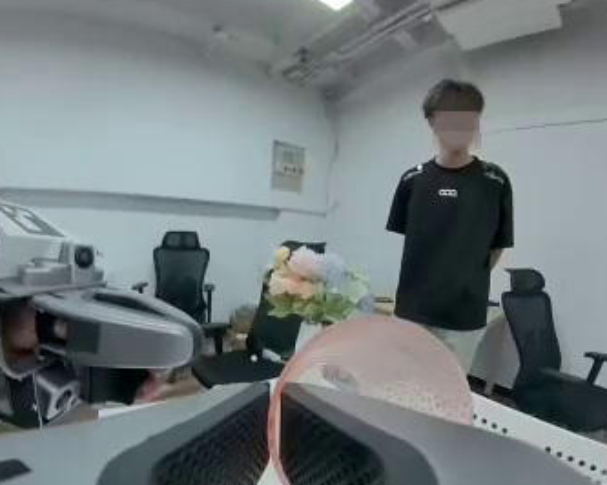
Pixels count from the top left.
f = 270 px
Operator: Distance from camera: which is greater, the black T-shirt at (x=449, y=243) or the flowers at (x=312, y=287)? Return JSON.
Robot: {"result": "black T-shirt"}
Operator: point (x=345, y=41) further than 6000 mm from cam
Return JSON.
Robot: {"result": false}
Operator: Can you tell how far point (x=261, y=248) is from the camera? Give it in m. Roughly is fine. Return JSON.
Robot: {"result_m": 3.06}
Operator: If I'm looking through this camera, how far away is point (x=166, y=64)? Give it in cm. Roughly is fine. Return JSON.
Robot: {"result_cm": 219}
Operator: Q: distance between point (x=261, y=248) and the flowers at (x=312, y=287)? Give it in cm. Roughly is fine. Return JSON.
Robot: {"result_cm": 253}
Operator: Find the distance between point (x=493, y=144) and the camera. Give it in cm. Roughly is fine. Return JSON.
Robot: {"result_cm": 206}
